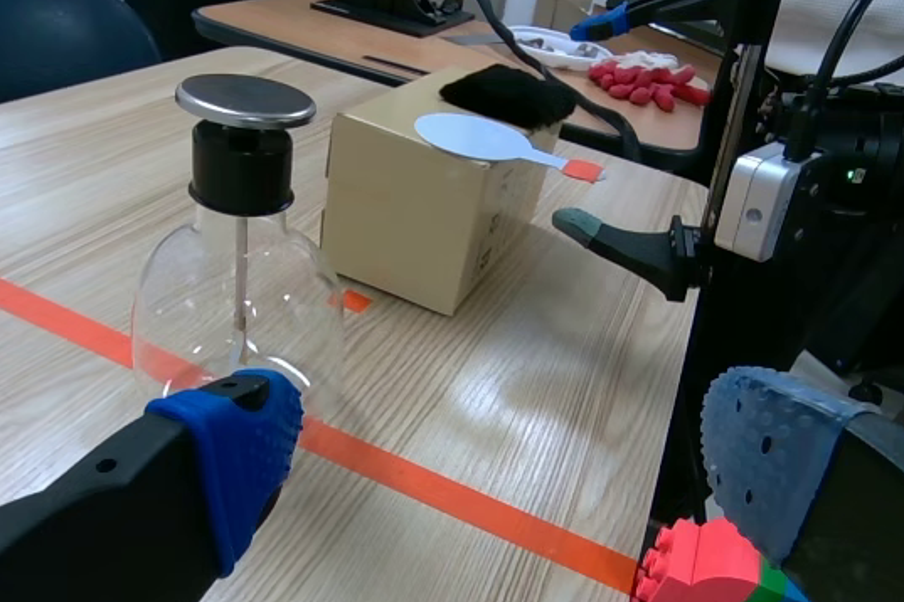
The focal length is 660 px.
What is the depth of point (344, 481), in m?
0.308
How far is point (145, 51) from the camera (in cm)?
69.6
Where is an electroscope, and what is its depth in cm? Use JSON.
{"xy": [243, 274], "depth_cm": 26.4}
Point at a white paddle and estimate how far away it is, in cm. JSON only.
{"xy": [487, 137], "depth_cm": 38.9}
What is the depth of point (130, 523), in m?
0.082
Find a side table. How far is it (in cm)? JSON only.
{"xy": [347, 39], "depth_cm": 89.1}
